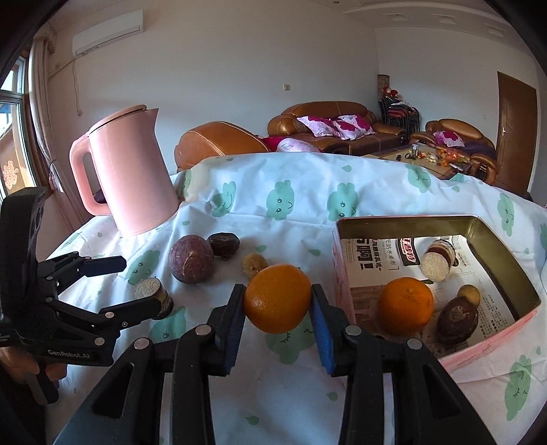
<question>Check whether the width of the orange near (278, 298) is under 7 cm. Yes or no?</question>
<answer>Yes</answer>
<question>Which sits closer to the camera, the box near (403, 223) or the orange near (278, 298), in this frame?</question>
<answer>Closer: the orange</answer>
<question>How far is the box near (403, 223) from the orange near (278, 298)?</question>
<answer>My estimate is 169 mm.</answer>
